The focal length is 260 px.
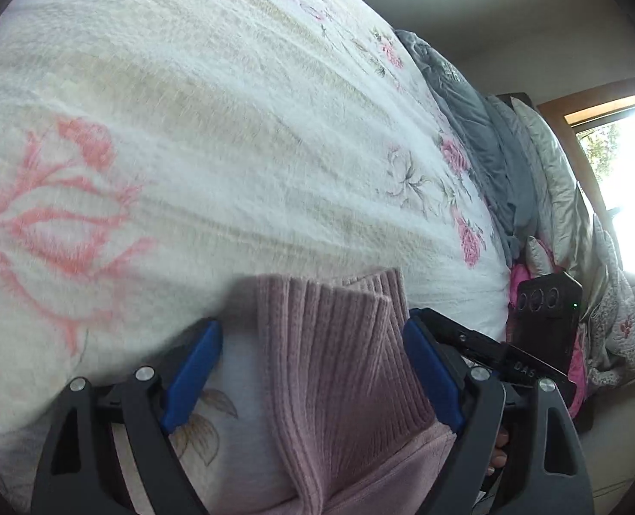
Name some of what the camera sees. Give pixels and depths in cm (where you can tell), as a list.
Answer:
- floral blanket (225, 121): 11.1 cm
- window (624, 164)

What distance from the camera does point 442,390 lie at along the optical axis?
0.242 ft

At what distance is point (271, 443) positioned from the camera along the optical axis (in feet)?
0.34

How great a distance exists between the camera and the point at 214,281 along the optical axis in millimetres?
100

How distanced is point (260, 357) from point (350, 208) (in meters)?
0.11

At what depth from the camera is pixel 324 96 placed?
7.20 inches

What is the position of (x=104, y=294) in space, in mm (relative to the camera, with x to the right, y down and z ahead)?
(-69, 12, 64)

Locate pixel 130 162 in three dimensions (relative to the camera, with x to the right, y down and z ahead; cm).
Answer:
(-6.8, -3.5, 7.4)

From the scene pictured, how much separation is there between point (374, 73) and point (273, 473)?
1.451ft

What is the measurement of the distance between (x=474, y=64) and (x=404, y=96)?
5.463 feet

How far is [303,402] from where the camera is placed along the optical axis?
0.11m

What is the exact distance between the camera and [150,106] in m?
0.08

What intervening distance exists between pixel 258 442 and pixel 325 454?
46mm

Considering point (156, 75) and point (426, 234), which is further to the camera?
point (426, 234)

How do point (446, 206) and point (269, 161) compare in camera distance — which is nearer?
point (269, 161)

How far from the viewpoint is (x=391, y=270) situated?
0.638 feet

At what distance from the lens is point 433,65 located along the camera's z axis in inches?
24.03
